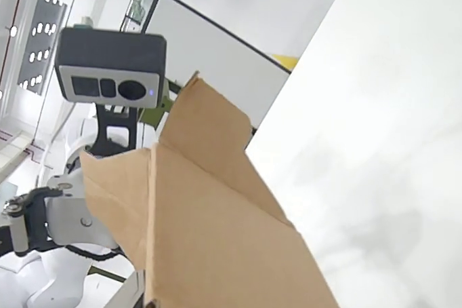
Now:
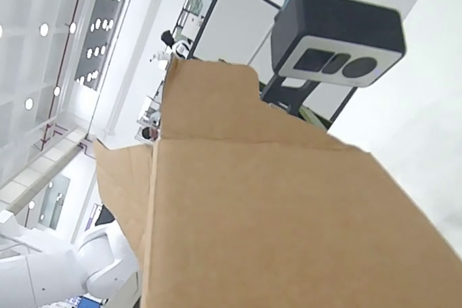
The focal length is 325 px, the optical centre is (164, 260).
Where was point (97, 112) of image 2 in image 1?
[42, 117]
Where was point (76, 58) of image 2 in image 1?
[18, 61]
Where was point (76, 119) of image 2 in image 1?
[21, 124]
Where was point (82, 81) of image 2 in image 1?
[25, 86]
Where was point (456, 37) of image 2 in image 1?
[352, 64]
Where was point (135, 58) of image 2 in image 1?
hidden
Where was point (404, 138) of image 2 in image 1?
[310, 156]
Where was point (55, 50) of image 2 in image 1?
out of view
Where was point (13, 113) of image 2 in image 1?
out of view
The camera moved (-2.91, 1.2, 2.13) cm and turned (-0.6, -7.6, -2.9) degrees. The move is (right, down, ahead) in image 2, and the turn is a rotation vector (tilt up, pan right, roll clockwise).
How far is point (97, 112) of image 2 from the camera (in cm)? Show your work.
Same point in image 1: (42, 117)
Lens distortion: small
Without the rotation = (42, 117) rotated by (0.6, 7.6, 2.9) degrees = (96, 114)
Parallax in y = 114 - 112 = 2 px, too small to triangulate
Depth by eye: about 629.9 cm
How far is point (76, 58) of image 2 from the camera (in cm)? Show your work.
Same point in image 1: (18, 61)
Lens distortion: small
Without the rotation = (18, 61) rotated by (0.6, 7.6, 2.9) degrees = (76, 60)
Parallax in y = 60 - 58 = 2 px, too small to triangulate
Depth by eye: about 602.9 cm
